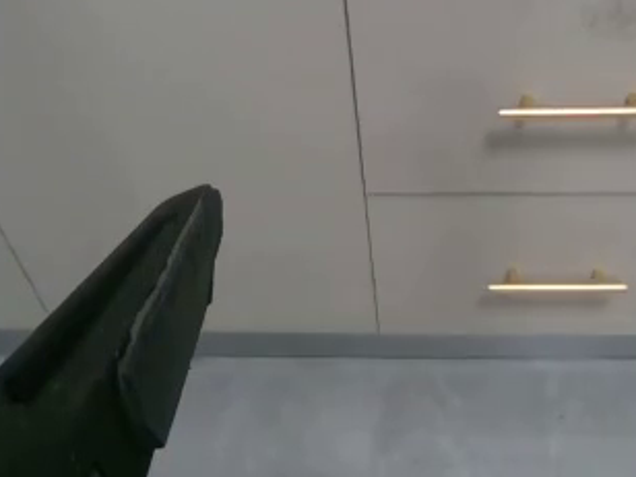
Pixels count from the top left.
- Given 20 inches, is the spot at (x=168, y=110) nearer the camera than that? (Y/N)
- N
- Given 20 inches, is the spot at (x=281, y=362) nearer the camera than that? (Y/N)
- N
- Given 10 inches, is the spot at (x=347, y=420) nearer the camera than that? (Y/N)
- N
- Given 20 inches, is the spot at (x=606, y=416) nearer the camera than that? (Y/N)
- N
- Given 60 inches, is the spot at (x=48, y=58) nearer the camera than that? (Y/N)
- Y
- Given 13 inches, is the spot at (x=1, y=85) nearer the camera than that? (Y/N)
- N
